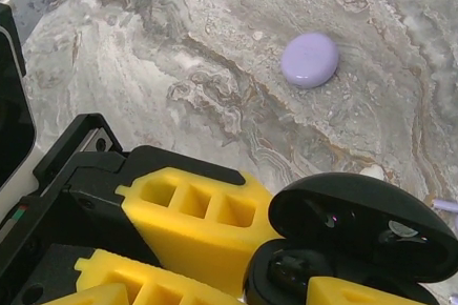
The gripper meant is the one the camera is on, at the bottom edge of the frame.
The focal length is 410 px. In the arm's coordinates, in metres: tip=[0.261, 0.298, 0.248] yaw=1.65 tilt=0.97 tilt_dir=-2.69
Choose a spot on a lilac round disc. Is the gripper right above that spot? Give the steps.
Lilac round disc: pixel (310, 60)
Spot straight below the gripper: (236, 301)
Error right in the image: about -0.014 m (as if seen from straight overhead; perspective puts the point's pixel right of the landing spot)
Error up in the image: about 0.202 m
Image right, in the arm's axes = (cos(yaw), sin(yaw)) = (cos(1.65), sin(1.65)) = (-0.079, 0.997)
Image up, in the arm's axes = (-sin(yaw), cos(yaw)) = (-0.997, -0.079)
Move = error right * image right + error up * image up = -0.014 * (-0.079, 0.997) + 0.202 * (-0.997, -0.079) = (-0.200, -0.030) m
New position = tip + move = (0.261, 0.298) + (-0.200, -0.030) = (0.061, 0.268) m
Distance to move = sqrt((-0.200)^2 + (-0.030)^2) = 0.202 m
Lined up (within 0.02 m)? 0.202 >= 0.02, so no
